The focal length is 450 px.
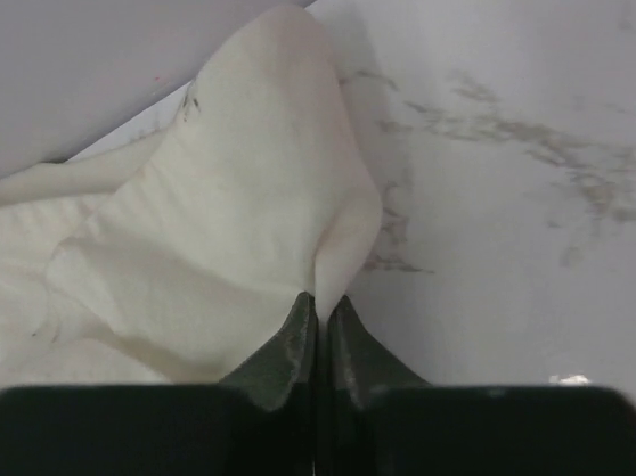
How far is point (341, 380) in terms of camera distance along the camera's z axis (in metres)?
0.079

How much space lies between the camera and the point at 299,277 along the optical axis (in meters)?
0.150

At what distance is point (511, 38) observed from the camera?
14.9 cm

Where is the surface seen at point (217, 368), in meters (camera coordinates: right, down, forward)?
(-0.036, 0.046, 0.158)

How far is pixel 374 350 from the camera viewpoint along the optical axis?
0.095 meters

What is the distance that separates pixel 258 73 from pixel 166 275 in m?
0.080

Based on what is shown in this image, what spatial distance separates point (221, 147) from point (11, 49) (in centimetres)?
7.2

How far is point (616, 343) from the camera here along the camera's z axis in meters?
0.130

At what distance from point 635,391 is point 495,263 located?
0.177 feet

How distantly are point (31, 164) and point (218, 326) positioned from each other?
0.122 metres

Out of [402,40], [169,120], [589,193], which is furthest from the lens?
[169,120]

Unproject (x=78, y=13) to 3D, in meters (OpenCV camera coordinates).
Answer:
(-0.076, -0.071, 0.142)

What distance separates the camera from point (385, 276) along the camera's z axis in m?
0.154

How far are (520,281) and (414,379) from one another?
7.9 centimetres

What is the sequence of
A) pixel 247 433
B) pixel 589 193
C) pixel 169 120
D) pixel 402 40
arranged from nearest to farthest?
pixel 247 433
pixel 589 193
pixel 402 40
pixel 169 120

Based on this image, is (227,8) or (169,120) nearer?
(227,8)

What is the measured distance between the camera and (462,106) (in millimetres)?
152

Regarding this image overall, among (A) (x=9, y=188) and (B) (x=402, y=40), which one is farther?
(A) (x=9, y=188)

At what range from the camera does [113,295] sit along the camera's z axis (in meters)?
0.170

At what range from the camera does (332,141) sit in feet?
0.491

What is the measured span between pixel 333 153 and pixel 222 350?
0.259ft

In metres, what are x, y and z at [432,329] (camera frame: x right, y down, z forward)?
(0.038, 0.031, 0.147)

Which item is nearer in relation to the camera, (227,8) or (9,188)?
(227,8)
